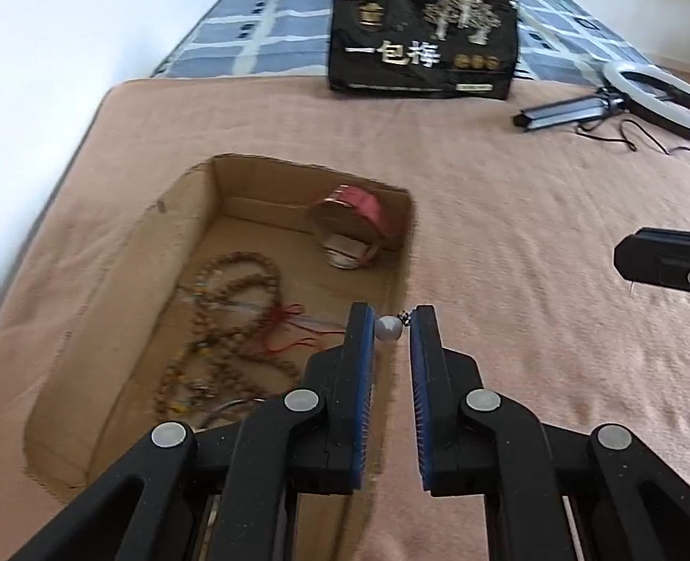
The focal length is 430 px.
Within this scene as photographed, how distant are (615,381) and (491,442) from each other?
25.1cm

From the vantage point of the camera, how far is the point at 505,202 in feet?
1.211

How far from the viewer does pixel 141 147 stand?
0.415 m

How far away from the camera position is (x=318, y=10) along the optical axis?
742 millimetres

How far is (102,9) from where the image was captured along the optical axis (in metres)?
0.405

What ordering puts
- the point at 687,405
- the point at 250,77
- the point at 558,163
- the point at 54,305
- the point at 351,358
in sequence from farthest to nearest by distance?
the point at 250,77 > the point at 558,163 > the point at 54,305 > the point at 687,405 > the point at 351,358

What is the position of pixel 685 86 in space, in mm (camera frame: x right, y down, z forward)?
(629, -333, 547)

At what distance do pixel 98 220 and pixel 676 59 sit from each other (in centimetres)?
233.9

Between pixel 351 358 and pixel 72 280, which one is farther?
pixel 72 280

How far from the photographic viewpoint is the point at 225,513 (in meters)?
0.054

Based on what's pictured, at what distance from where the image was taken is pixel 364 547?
20.5 centimetres

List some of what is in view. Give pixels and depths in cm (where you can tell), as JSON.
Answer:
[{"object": "open cardboard box", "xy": [165, 222], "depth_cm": 28.3}, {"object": "small pearl earring", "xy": [388, 328]}, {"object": "pink roll", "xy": [353, 222], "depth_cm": 29.2}]

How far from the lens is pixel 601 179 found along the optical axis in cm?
39.6

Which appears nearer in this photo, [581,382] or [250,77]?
[581,382]

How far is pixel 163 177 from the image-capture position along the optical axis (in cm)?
38.6

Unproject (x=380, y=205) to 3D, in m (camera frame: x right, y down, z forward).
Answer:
(0.024, -0.051, 0.289)

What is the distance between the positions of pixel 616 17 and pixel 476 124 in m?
1.611

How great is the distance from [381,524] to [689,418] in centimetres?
22.7
